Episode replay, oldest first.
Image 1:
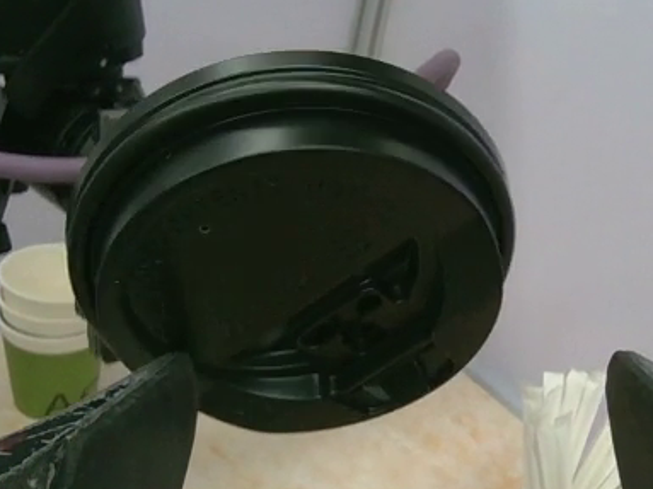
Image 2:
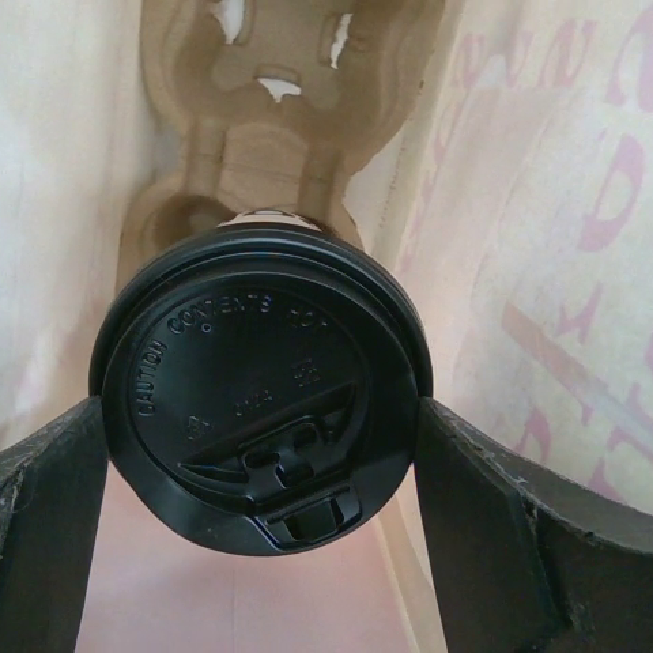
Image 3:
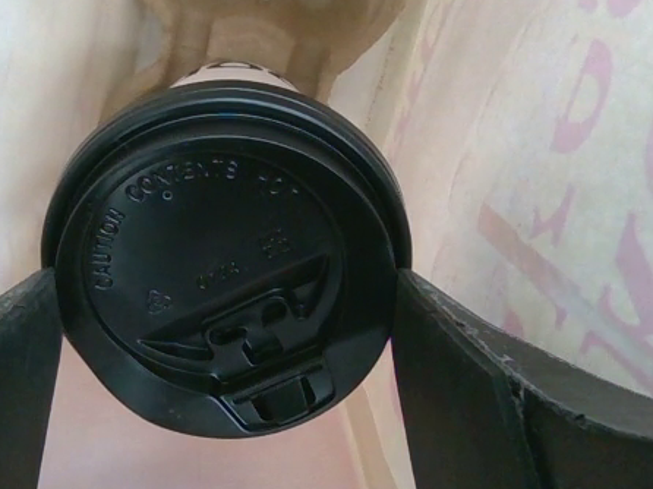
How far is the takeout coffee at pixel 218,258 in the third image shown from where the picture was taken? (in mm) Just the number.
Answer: 133
